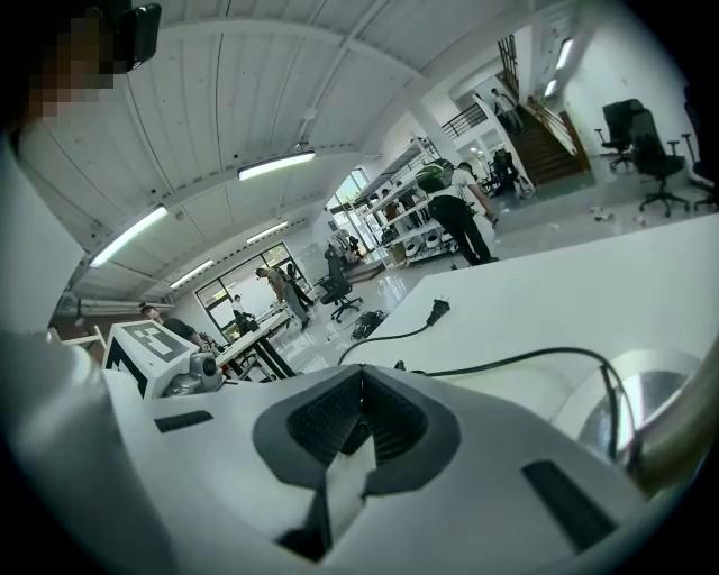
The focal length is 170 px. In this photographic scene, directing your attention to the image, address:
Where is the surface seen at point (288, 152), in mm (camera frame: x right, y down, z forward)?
(-1155, -2033, 2141)

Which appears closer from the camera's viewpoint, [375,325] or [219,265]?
[375,325]

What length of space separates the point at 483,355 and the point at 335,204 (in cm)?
503.3

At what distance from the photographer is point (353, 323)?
7.619ft

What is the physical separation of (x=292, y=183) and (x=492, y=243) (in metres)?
3.716

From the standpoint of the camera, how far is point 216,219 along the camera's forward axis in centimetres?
245.2

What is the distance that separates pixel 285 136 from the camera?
1.793 meters

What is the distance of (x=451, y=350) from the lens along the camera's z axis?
0.602ft

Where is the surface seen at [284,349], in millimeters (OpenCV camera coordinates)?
(-1348, 1191, 2688)

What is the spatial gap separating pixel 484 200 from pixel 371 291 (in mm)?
2294

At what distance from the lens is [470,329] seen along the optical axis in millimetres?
193

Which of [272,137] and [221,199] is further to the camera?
[221,199]

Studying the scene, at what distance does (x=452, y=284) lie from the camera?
318 millimetres

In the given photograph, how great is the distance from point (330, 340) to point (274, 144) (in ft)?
9.423

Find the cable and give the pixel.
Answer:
(507, 362)

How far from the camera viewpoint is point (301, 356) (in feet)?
7.224

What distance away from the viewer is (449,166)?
1289mm

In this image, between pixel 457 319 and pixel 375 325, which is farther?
pixel 375 325
